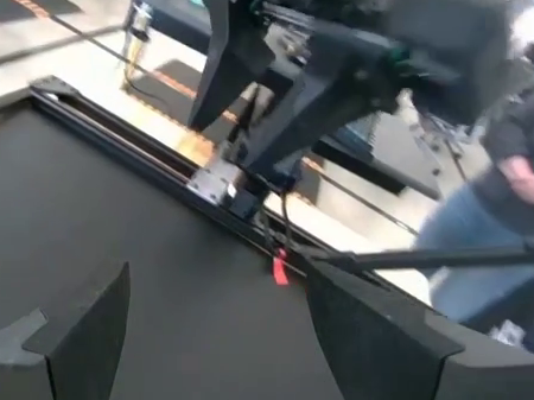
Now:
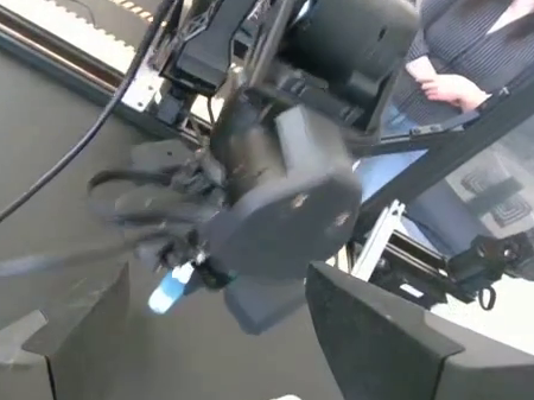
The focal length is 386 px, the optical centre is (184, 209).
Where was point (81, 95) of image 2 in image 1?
[156, 185]
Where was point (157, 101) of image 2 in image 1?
[231, 195]
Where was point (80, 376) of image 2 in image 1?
on the gripper
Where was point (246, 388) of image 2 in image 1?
out of view
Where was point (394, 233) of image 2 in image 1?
hidden
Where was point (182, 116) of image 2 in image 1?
[254, 211]
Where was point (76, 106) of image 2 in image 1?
[151, 195]
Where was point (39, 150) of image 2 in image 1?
[112, 238]
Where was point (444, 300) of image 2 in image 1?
out of view
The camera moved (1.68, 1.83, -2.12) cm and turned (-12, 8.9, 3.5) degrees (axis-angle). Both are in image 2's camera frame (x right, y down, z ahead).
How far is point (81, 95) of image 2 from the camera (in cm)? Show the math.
Same point in image 1: (156, 185)
Lens distortion: small
Without the rotation = (156, 185) rotated by (12, -8.9, -3.5) degrees = (88, 104)
Parallax in y = 104 − 95 = 9 px, too small to triangulate
Estimated depth ≈ 55.7 cm
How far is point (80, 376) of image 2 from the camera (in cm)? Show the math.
Same point in image 1: it moves with the camera, so can't triangulate
Estimated depth ≈ 7.0 cm
